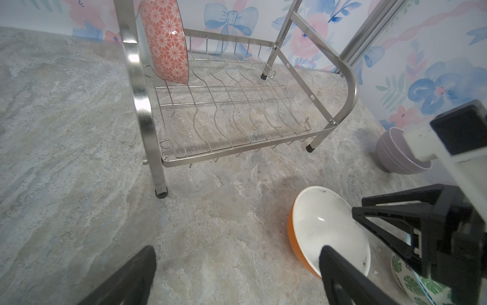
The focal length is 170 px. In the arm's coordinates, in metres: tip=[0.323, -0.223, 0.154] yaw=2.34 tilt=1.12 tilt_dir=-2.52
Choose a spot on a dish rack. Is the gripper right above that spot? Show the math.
Dish rack: pixel (142, 105)
Going straight down, the gripper lands at: (202, 274)
Offset right in the picture ~ -0.078 m
Offset up in the picture ~ 0.095 m
Picture right, in the arm's axes = (cos(yaw), sin(yaw)) = (cos(2.34), sin(2.34)) = (-0.696, 0.718)
Picture up, in the arm's axes = (-sin(yaw), cos(yaw)) = (-0.718, -0.696)
Move = offset right * picture right + offset up * picture up = -0.078 * (-0.696, 0.718) + 0.095 * (-0.718, -0.696) = (-0.014, -0.122) m
New position = tip + move = (0.323, -0.223) + (-0.014, -0.122) = (0.309, -0.345) m
Distance to move = sqrt((-0.014)**2 + (-0.122)**2) = 0.123 m
Lined up (within 0.02 m)? 0.123 >= 0.02, so no
